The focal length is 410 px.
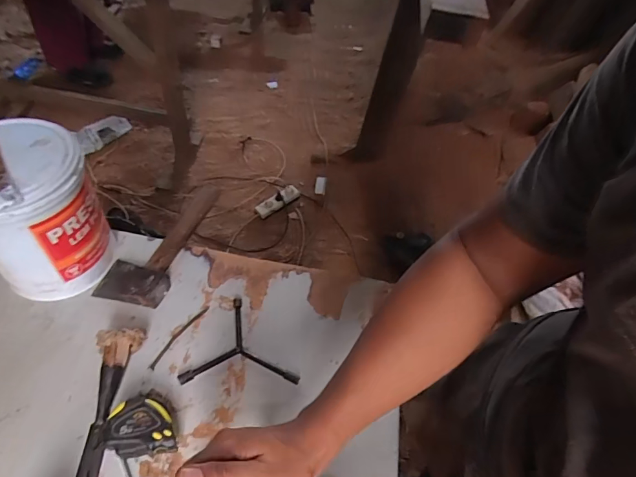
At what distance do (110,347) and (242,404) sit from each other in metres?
0.191

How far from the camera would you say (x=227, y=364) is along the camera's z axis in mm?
547

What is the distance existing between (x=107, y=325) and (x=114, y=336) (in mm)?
87

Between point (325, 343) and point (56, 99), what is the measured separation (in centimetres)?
168.9

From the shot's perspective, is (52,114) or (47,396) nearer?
(47,396)

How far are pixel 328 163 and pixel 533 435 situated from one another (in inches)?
58.54

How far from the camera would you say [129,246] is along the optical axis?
2.183 feet

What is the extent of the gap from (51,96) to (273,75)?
1081 millimetres

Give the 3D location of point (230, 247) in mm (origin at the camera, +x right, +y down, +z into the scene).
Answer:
(-351, 41, 1553)

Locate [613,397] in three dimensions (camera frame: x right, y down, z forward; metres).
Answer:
(0.182, 0.101, 0.270)

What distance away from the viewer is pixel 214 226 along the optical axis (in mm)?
1642

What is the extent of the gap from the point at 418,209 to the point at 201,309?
127.9cm

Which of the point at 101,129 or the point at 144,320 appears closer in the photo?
the point at 144,320

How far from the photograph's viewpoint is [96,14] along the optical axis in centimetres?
120.9

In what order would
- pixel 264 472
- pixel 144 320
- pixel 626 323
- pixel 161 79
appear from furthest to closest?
pixel 161 79 > pixel 144 320 > pixel 264 472 > pixel 626 323

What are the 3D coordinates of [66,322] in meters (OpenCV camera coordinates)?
(-0.374, 0.125, 0.549)

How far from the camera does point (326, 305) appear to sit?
637 millimetres

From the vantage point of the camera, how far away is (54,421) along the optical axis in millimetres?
463

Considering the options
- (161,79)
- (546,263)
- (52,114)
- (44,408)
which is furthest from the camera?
(52,114)

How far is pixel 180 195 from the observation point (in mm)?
1641

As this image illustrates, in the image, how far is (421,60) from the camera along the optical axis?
1.635 m

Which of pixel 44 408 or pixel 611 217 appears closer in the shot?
pixel 611 217

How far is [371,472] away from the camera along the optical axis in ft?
1.584
